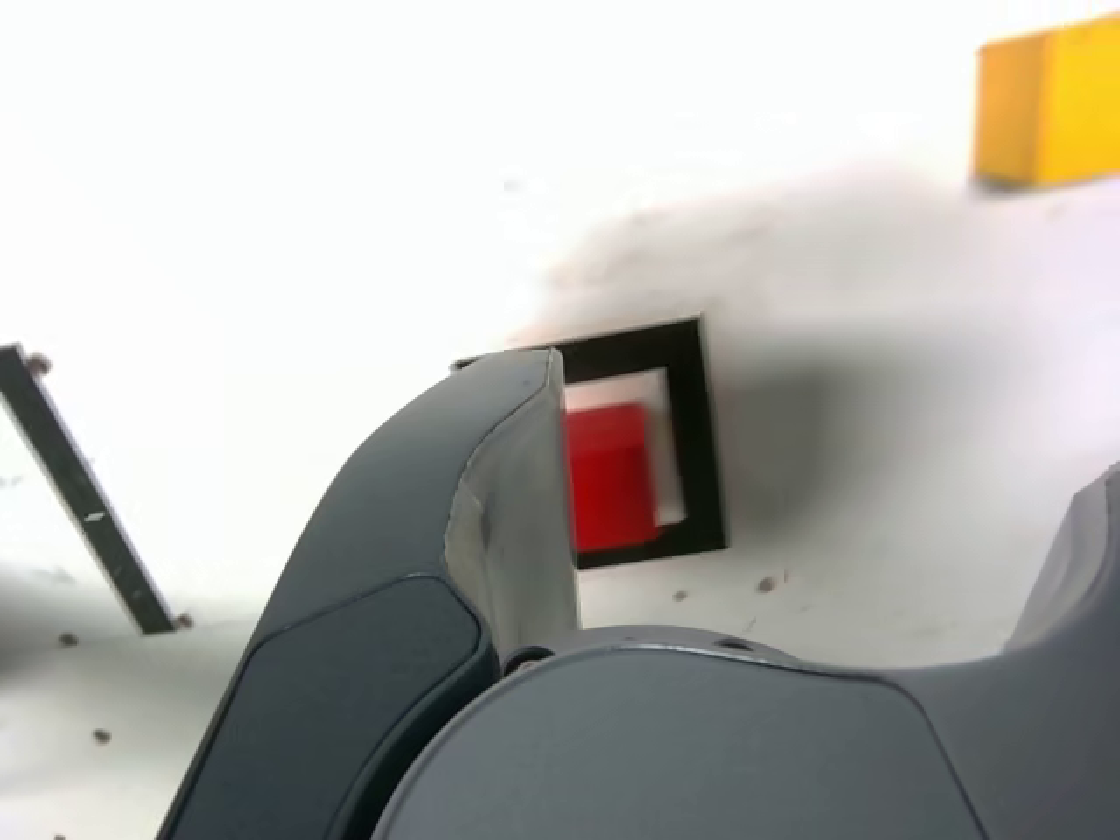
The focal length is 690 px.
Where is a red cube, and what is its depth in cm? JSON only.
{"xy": [608, 478], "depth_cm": 23.7}
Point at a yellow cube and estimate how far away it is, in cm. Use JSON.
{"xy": [1047, 111], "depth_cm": 18.9}
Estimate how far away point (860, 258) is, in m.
0.245
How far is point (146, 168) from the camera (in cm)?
24.3
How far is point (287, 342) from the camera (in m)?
0.268
